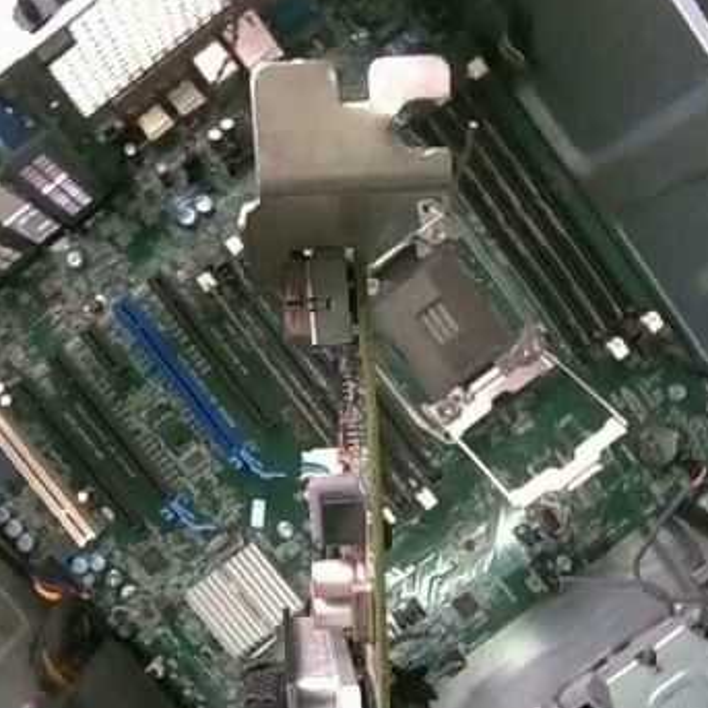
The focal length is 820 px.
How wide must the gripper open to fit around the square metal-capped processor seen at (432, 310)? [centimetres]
4.8
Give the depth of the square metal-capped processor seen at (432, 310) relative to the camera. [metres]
0.390
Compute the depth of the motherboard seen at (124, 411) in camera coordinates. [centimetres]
39.2
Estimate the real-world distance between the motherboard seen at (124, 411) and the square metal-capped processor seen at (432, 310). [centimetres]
15.5
